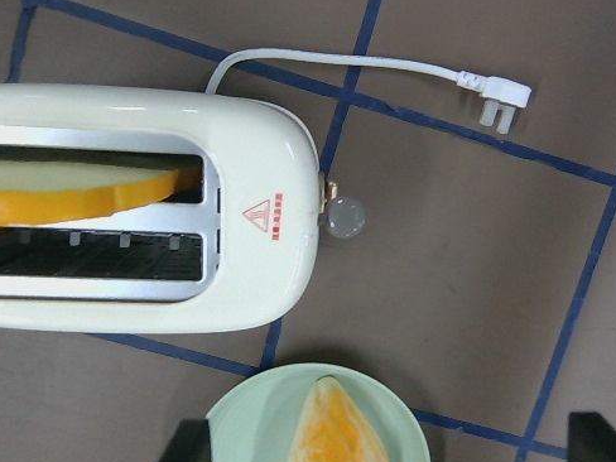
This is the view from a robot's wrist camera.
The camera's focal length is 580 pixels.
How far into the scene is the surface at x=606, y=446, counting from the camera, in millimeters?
Roughly 123 mm.

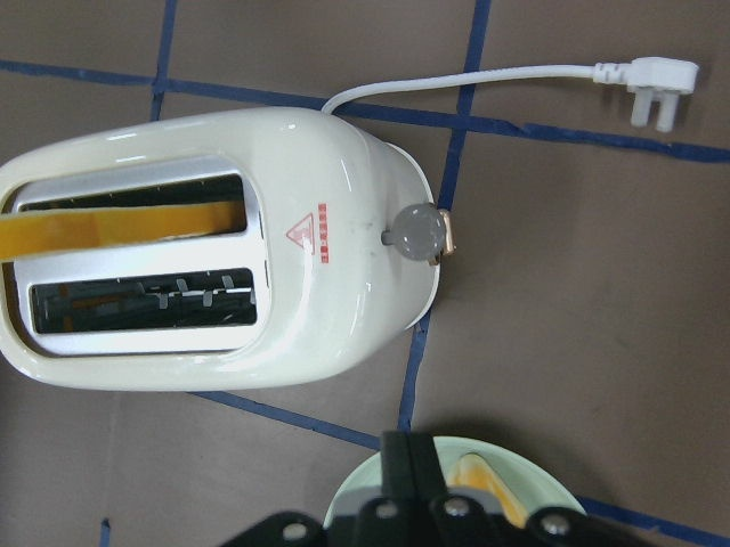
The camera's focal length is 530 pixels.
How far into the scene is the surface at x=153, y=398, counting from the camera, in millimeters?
Roughly 446 mm.

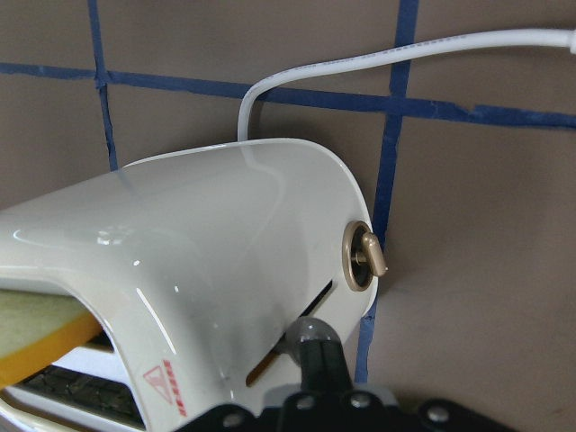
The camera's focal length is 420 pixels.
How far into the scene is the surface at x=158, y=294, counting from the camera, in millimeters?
Roughly 142 mm.

